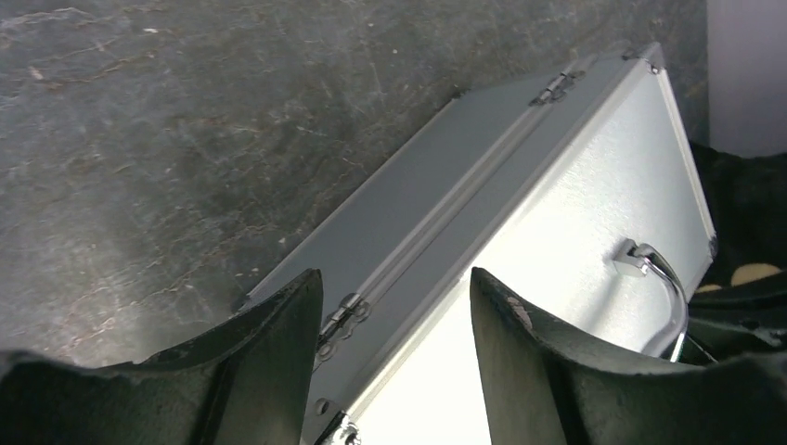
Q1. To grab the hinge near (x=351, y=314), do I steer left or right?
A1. Left

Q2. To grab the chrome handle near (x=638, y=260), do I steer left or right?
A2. Right

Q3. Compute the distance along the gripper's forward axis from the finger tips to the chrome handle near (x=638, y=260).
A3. 3.3 cm

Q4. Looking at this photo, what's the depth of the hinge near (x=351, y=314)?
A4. 16.5 cm

